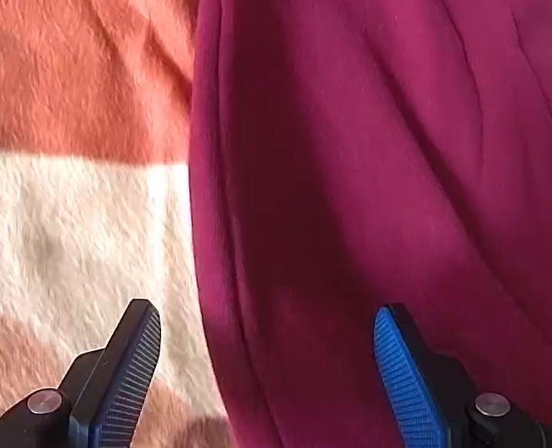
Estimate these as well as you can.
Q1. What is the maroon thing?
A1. It is a piece of soft maroon cloth, probably a garment.

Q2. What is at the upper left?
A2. It is a fuzzy orange and cream blanket or similar fabric.

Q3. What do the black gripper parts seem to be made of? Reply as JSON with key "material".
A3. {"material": "plastic"}

Q4. How far apart, point to point, are point (466, 349) and the maroon fleece garment @ (425, 81) in meters?
A4. ~0.114 m

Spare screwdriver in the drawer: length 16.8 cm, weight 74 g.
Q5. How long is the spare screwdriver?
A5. 16.8 cm

